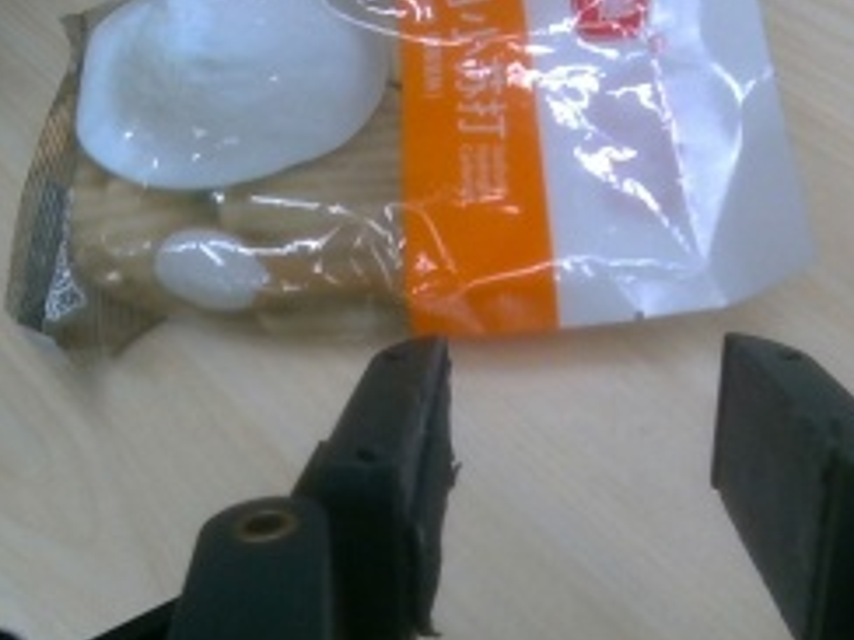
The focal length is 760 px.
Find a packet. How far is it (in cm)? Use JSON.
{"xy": [428, 131], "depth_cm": 19.5}
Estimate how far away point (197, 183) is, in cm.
19.2
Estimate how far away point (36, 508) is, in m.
0.194
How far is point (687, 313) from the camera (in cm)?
19.1
